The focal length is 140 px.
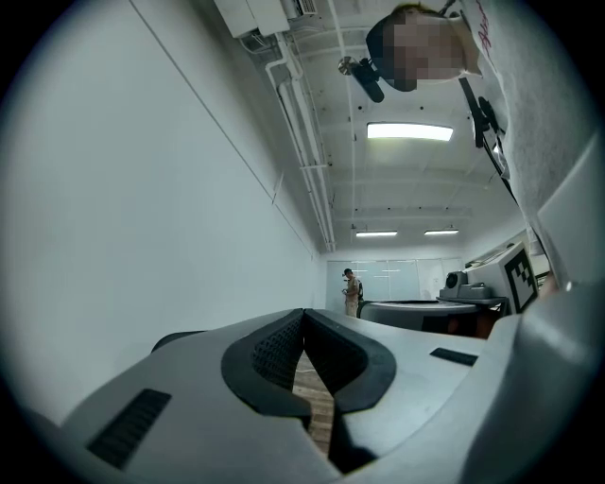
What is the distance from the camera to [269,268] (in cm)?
159.2

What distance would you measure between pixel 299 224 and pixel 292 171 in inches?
38.06

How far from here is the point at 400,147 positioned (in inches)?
83.84

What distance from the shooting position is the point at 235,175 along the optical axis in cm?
107.0

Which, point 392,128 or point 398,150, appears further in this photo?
point 398,150

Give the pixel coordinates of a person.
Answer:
(351, 291)

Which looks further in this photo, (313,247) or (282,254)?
(313,247)

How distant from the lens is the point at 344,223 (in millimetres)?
4626

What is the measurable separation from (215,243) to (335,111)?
2507 mm

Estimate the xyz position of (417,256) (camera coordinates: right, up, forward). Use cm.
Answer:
(365.2, -50.1, 373.9)

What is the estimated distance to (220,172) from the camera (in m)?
0.91

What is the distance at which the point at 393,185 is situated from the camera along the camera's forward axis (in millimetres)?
2990

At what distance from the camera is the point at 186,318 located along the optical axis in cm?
63.0

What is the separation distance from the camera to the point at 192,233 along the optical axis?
0.72 metres

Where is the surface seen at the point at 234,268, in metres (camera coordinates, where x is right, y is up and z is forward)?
(-0.528, -0.226, 1.070)

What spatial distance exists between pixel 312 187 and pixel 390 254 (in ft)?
11.39

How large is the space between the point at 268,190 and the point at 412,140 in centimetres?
277.6

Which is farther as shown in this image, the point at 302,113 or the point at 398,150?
the point at 398,150
